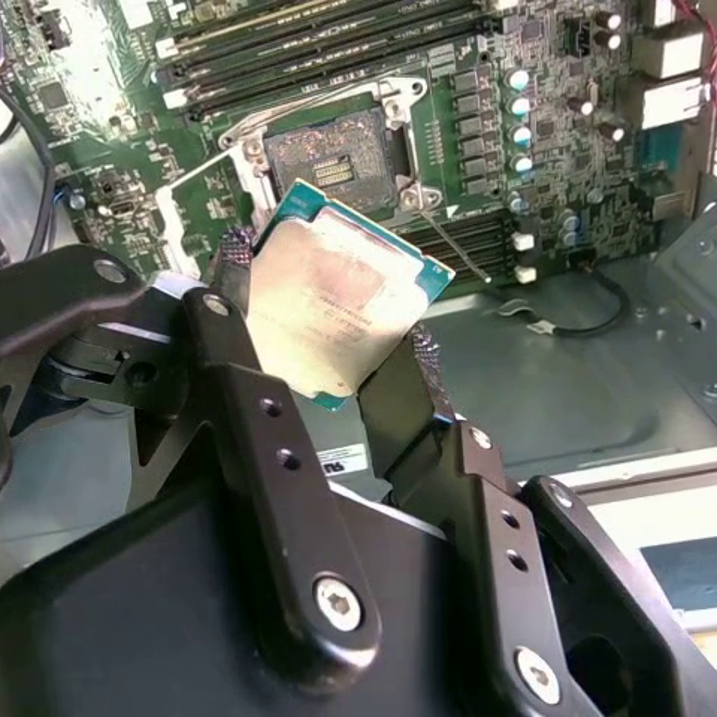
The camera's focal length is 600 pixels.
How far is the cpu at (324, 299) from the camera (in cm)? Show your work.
True size ~ 4.0 cm
Endpoints: (253, 257), (396, 343)
Size in pixels = sqrt((396 - 253)**2 + (343 - 257)**2) = 167 px
Distance from the camera = focal length * true size / size in pixels = 600 * 4.0 / 167 = 14.4 cm
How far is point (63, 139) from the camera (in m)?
0.296
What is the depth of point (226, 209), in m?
0.316
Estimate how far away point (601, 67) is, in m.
0.269
